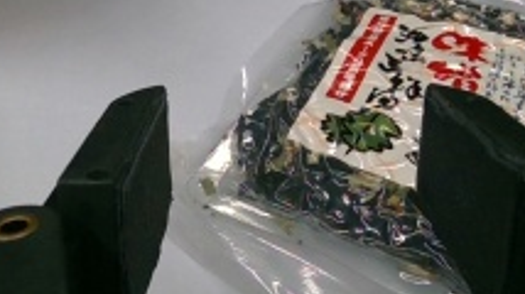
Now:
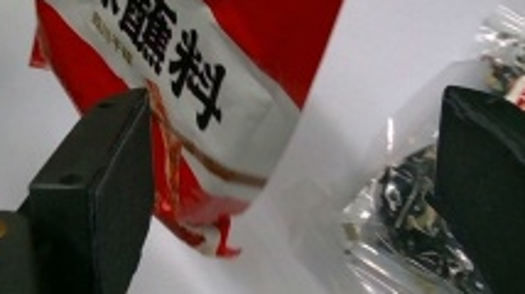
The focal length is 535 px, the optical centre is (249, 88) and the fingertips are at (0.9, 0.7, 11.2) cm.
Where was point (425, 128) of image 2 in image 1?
[279, 72]
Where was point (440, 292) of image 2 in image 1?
[299, 227]
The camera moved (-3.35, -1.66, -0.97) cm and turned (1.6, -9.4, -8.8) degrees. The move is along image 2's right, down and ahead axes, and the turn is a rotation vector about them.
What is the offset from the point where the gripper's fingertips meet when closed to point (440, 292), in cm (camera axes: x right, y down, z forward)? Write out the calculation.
Same point in image 1: (299, 227)
Lens distortion: small
With the camera's turn undone = (299, 227) rotated by (-1.6, 9.4, 8.8) degrees = (366, 260)
Parallax in x = 366 - 440 = -74 px
Pixels from centre = 366 - 249 = 117 px
Depth = (focal length × move right - pixels from centre × move ahead) / parallax = (535 × (-3.35) - 117 × (-0.97)) / (-74) = (-1792.25 - (-113.49)) / (-74) = -1678.76 / (-74) = 22.7 cm
Right of the camera ≈ 8.2 cm
Down from the camera ≈ 8.8 cm
From the fingertips = (right, down, depth) - fingertips = (8.2, 8.8, 22.7) - (0.9, 0.7, 11.2) = (7.3, 8.1, 11.5) cm
If I closed now, would that point be between the fingertips? no
